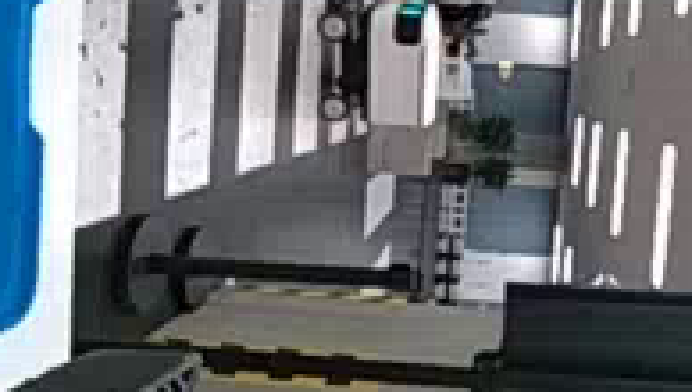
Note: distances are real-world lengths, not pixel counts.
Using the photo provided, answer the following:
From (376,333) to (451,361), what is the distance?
373mm

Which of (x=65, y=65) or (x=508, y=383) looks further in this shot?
(x=508, y=383)

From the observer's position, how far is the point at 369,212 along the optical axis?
7.129 metres

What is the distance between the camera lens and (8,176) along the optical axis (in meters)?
0.514

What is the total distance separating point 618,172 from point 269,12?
5687 millimetres

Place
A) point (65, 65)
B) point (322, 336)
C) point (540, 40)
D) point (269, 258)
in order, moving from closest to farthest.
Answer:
point (65, 65) < point (322, 336) < point (269, 258) < point (540, 40)

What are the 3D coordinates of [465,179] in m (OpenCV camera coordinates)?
(1.950, -0.259, 12.348)

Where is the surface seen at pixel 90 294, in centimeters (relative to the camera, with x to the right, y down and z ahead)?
(-71.8, 27.9, 240.8)

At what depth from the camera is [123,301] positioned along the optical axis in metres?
2.595

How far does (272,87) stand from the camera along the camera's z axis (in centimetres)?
390.4

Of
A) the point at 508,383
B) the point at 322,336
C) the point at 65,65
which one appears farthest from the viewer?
the point at 322,336

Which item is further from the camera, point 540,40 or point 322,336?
point 540,40

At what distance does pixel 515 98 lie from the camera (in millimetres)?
12253

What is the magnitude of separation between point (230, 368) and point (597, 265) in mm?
7976

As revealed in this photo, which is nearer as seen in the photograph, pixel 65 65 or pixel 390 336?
pixel 65 65

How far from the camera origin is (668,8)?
6.631 m

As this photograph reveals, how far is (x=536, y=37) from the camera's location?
39.580 ft

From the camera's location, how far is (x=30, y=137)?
52.0cm

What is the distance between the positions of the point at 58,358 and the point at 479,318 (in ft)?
8.281

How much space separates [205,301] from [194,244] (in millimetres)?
254

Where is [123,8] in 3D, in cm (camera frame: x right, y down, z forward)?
(-63.8, -55.2, 236.3)

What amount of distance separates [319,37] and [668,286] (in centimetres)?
351.0

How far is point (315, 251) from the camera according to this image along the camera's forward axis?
5225 millimetres
